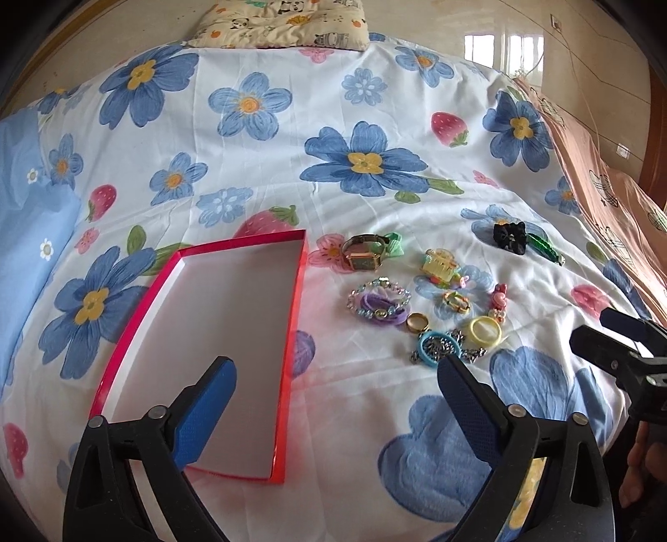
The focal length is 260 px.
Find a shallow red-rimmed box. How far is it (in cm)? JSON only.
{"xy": [230, 296], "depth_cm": 28.8}
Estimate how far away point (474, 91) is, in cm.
50.1
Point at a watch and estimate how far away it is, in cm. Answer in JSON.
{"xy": [367, 260], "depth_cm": 30.2}
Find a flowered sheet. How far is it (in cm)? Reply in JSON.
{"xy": [184, 145], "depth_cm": 43.0}
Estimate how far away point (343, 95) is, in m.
0.483
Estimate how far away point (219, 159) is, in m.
0.470
